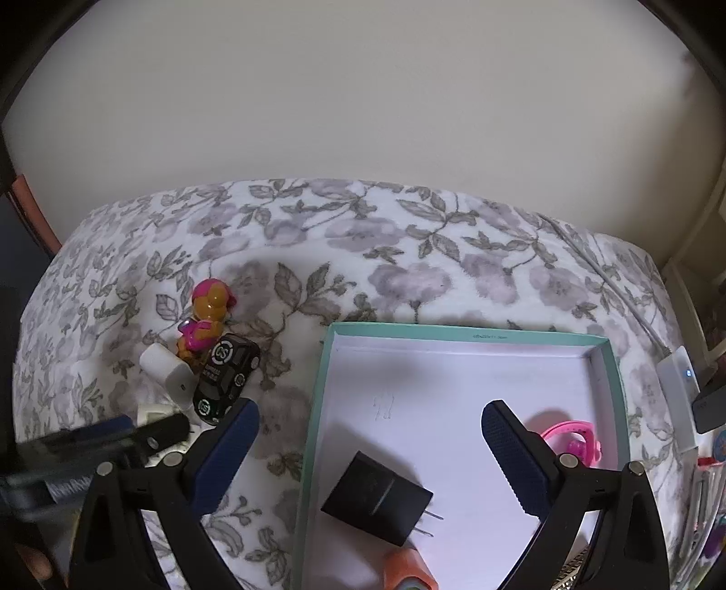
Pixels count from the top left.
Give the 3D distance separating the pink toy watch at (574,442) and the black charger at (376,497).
Straight line: 14.9 cm.
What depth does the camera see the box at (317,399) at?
16.3 cm from the camera.
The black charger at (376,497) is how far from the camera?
I'd estimate 12.8 cm.
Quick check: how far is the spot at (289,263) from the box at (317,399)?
Close to 14.7 cm.
